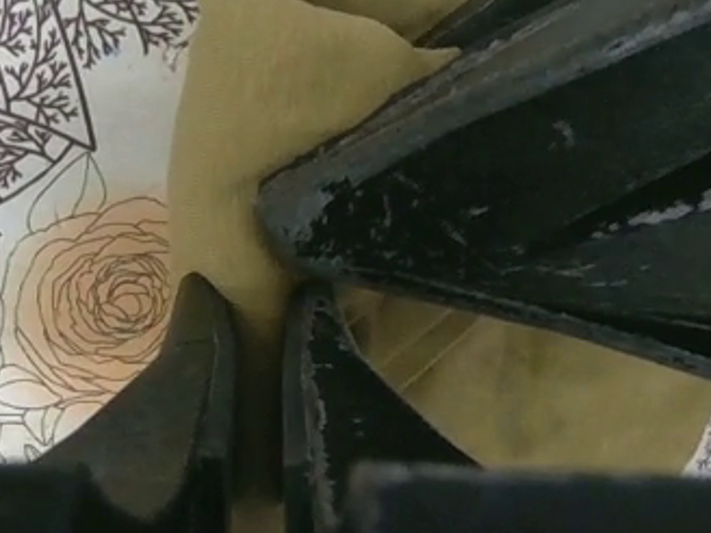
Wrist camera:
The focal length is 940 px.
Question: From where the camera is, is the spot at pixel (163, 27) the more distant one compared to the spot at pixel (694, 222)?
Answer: yes

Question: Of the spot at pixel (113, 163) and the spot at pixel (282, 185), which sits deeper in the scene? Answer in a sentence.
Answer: Of the spot at pixel (113, 163) and the spot at pixel (282, 185), the one with the larger depth is the spot at pixel (113, 163).

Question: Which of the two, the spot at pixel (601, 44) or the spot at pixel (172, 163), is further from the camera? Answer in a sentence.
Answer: Of the spot at pixel (601, 44) and the spot at pixel (172, 163), the one with the larger depth is the spot at pixel (172, 163).

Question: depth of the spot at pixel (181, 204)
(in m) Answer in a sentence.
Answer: The picture puts the spot at pixel (181, 204) at a depth of 0.139 meters.

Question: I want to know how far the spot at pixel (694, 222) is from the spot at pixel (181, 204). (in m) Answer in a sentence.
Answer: Measured in 3D, the distance from the spot at pixel (694, 222) to the spot at pixel (181, 204) is 0.070 meters.

